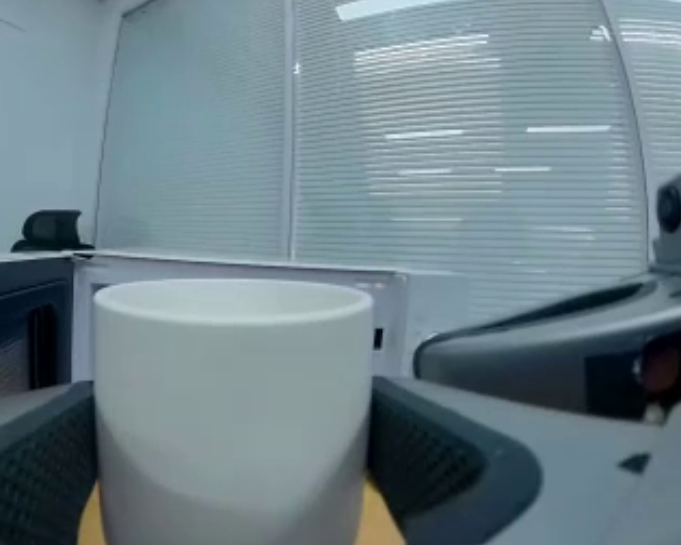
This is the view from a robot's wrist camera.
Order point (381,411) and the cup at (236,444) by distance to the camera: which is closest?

The cup at (236,444), I think.

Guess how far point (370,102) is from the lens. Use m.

Maybe 1.002 m.

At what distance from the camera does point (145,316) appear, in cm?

I'd say 5.5 cm.

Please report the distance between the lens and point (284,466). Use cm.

Somewhere near 6.2 cm.

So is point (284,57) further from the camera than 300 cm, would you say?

no

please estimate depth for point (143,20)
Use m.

It's 1.229 m away.

